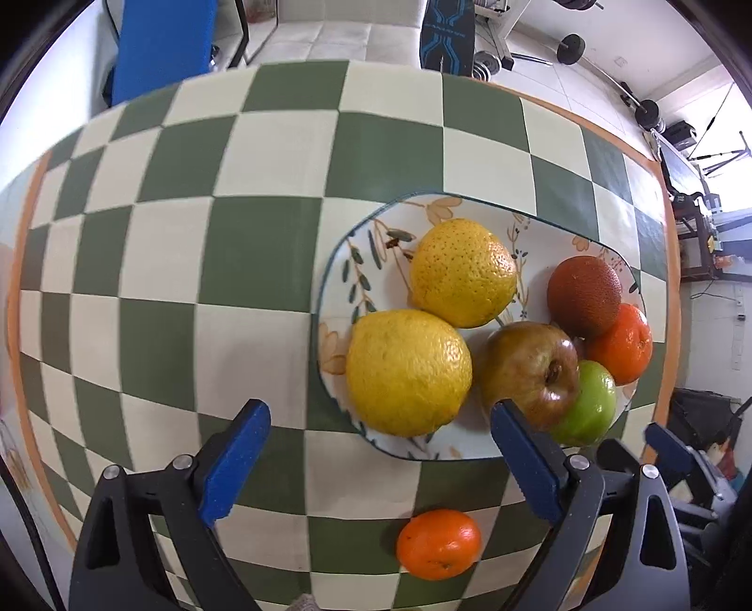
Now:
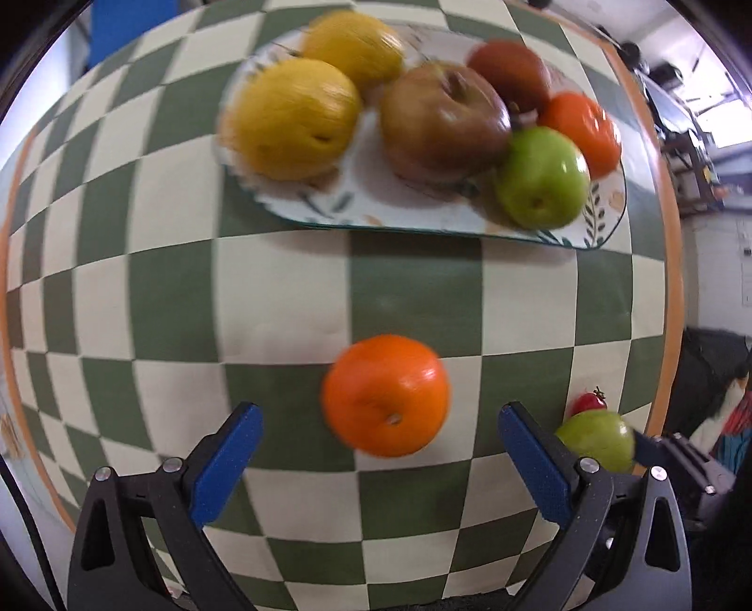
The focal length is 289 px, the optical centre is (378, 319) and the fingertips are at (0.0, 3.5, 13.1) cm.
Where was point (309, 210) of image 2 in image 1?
[410, 444]
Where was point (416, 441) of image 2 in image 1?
[455, 574]
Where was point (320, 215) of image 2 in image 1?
[417, 448]
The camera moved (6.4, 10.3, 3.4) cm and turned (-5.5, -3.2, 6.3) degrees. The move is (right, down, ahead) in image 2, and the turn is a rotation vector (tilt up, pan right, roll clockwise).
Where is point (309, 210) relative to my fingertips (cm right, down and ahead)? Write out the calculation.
Same point in image 1: (410, 444)
Lens distortion: too large to triangulate
Depth by eye ≈ 13.2 cm
Right of the camera ≈ -3.4 cm
Down from the camera ≈ -5.4 cm
Offset = (right, down, depth) - fingertips = (-3.4, -5.4, 13.2) - (0.0, 3.5, 13.1) = (-3.4, -8.9, 0.1) cm
Between the fingers? no
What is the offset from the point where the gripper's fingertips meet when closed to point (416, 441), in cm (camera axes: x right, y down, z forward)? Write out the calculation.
Same point in image 1: (455, 574)
Lens distortion: too large to triangulate
Depth by eye ≈ 11.5 cm
Right of the camera ≈ 1.6 cm
Down from the camera ≈ 5.2 cm
Offset = (right, down, depth) - fingertips = (1.6, 5.2, 11.5) - (0.0, 3.5, 13.1) = (1.6, 1.7, -1.6) cm
Between the fingers? maybe
